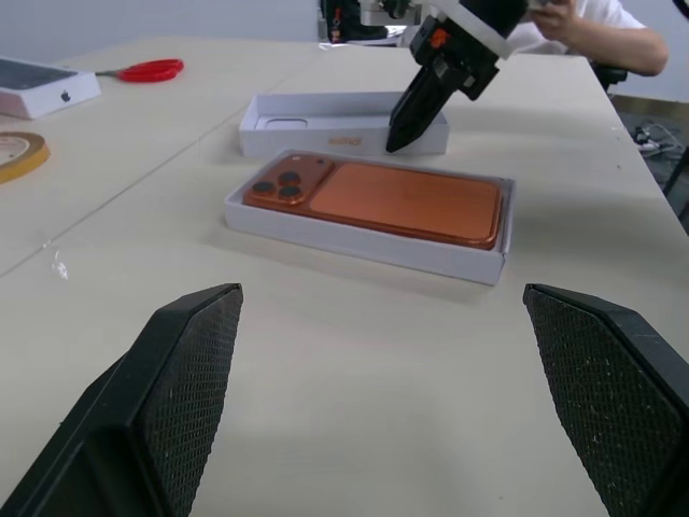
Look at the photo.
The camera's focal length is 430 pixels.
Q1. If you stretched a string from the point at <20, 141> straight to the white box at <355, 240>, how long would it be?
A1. Roughly 34.5 centimeters.

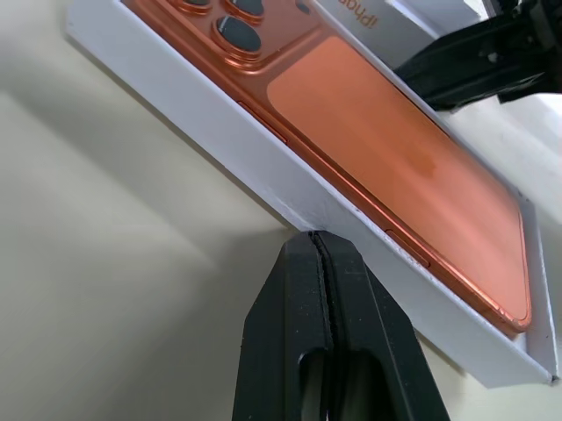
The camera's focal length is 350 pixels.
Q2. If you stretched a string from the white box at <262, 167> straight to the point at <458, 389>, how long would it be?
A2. Roughly 9.4 centimeters.

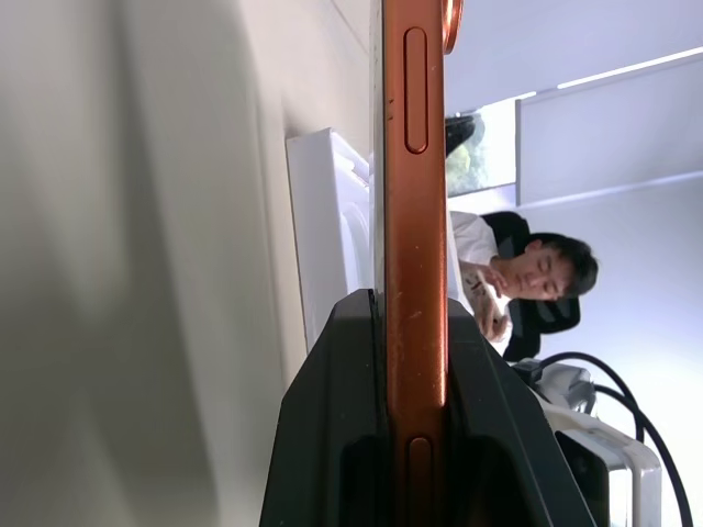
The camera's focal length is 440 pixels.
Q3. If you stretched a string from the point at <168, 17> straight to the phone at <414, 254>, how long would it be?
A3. Roughly 11.8 centimeters.

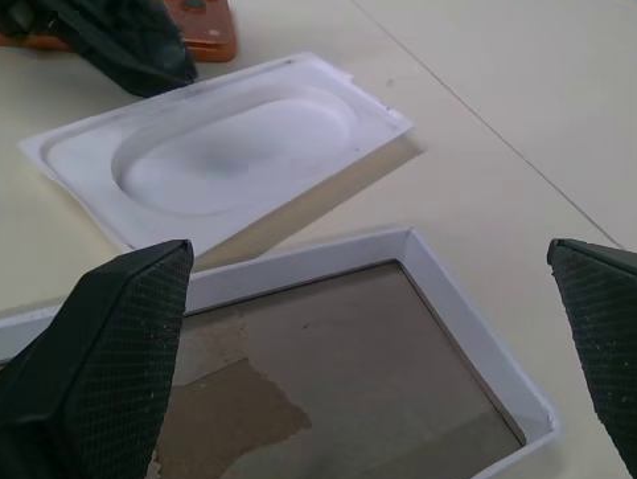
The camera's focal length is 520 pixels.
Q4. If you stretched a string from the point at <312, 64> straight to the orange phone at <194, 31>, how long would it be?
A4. Roughly 7.0 centimeters.

